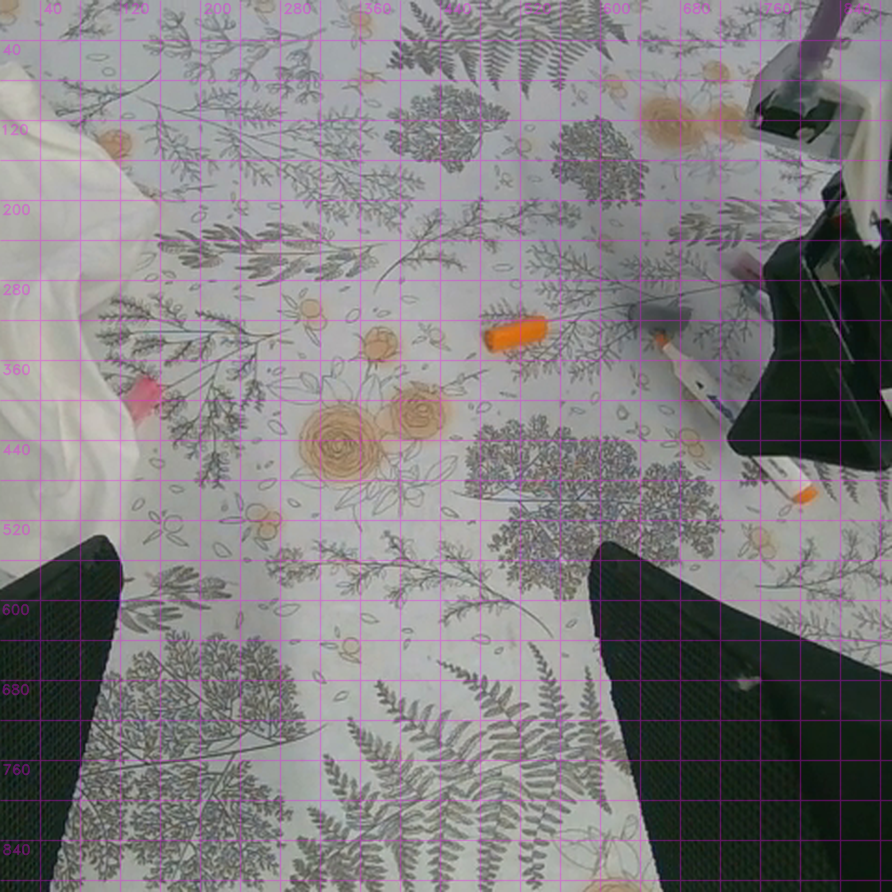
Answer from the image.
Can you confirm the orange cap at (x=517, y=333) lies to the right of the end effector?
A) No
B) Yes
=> B
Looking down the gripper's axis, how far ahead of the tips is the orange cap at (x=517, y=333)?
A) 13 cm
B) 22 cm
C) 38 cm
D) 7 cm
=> B
